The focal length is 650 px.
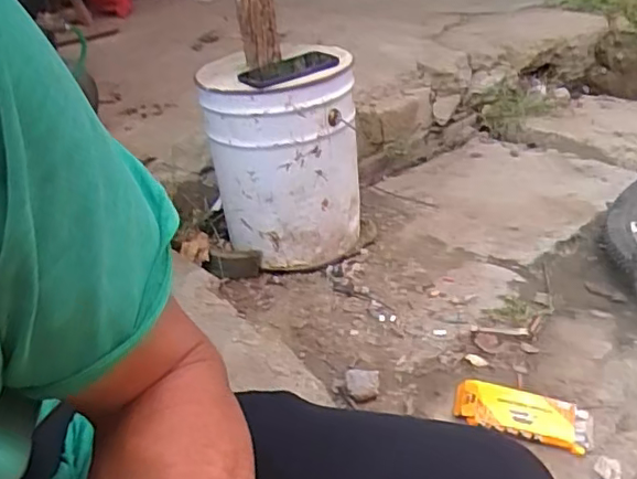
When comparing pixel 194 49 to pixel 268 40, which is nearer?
pixel 268 40

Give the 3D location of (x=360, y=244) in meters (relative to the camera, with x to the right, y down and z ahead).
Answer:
(0.086, 0.010, 1.311)

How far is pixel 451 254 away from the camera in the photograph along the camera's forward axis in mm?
1337

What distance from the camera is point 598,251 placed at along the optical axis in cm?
134.8

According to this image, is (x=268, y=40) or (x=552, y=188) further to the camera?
(x=552, y=188)

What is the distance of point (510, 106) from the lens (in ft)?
6.85

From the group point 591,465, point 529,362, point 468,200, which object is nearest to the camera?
point 591,465

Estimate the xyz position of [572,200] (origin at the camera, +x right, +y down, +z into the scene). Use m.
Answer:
(0.601, -0.092, 1.526)

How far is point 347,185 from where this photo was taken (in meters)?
1.23

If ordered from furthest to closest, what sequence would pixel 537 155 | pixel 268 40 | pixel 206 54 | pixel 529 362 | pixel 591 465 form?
pixel 206 54 → pixel 537 155 → pixel 268 40 → pixel 529 362 → pixel 591 465

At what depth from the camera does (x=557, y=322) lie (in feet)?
3.70

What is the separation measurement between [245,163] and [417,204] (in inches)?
19.83

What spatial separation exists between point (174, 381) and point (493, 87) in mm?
1919

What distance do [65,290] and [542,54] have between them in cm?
242.9

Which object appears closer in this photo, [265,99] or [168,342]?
[168,342]

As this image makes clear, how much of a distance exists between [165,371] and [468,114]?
1.80m

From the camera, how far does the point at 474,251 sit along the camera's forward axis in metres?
1.34

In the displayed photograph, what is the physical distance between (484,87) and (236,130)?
118.5cm

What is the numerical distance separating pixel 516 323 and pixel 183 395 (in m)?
0.86

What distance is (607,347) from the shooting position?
1.06 metres

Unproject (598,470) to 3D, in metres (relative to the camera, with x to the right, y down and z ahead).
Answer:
(0.370, 0.304, 0.851)

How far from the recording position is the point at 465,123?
2009 millimetres

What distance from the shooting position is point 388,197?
1577 mm
